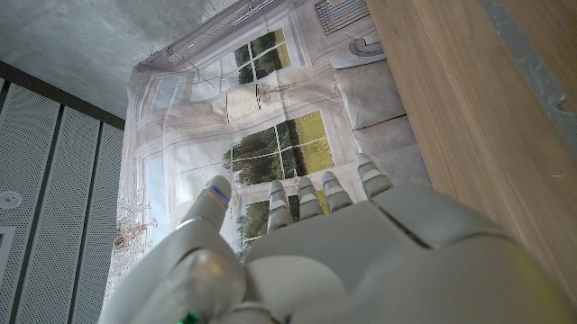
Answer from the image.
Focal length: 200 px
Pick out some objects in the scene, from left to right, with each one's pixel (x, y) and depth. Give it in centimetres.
1. grey perforated metal panel: [46, 297], 89.6 cm
2. grey perforated metal panel: [100, 233], 112.1 cm
3. printed fabric backdrop: [259, 94], 59.9 cm
4. brown wooden panel: [486, 141], 24.2 cm

